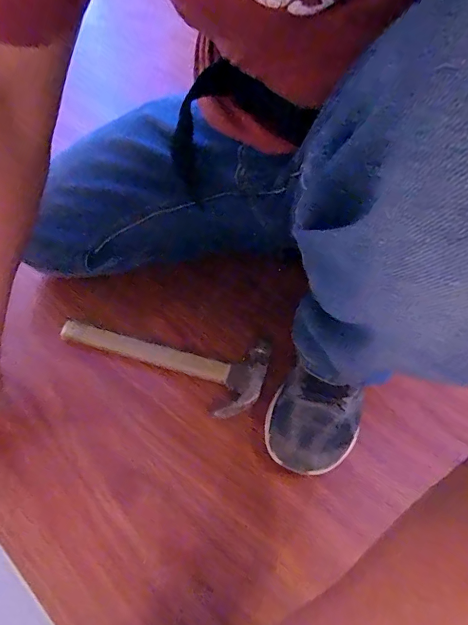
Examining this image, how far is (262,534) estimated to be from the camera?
0.405m

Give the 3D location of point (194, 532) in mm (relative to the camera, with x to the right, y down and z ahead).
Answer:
(-43, 248, 412)

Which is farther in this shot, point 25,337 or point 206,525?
point 25,337

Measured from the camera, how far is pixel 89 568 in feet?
1.237

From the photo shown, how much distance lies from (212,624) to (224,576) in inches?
1.71

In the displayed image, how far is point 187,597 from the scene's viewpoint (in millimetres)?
366

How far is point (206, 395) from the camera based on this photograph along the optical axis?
0.506 meters

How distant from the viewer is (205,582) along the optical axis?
376 mm

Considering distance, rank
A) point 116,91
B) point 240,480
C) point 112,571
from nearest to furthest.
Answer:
point 112,571 → point 240,480 → point 116,91

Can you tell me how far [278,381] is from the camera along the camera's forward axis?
52.9cm

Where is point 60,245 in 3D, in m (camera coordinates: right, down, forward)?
(-0.228, -0.088, 0.502)

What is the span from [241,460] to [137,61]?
50.2cm

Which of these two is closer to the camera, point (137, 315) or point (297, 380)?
point (297, 380)

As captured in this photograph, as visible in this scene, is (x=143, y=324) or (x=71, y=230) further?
(x=143, y=324)

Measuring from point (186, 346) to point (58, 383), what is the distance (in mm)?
183

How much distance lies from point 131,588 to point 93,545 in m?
0.061

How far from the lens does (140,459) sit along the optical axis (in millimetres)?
456

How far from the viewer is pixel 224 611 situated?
35.5 cm

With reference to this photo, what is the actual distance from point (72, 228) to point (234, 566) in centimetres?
44.7

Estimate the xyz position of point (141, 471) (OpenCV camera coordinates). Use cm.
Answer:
(-11.3, 19.4, 45.0)

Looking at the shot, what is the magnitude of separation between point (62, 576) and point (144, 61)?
1.953 ft

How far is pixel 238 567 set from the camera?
1.260 feet

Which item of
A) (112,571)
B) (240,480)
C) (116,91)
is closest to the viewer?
(112,571)
